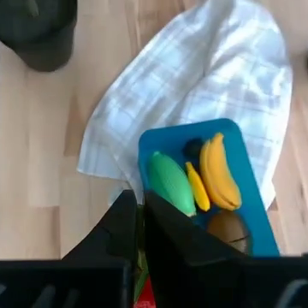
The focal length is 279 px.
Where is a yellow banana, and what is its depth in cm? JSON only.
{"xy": [221, 172], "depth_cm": 35.2}
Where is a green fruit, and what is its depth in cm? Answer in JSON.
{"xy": [171, 183], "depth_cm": 33.6}
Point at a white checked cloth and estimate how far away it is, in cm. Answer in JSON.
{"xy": [212, 68], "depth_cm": 41.9}
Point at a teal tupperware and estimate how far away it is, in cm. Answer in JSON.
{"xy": [255, 192], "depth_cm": 32.7}
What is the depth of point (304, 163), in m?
0.41
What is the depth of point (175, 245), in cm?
6.4
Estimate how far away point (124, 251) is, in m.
0.06
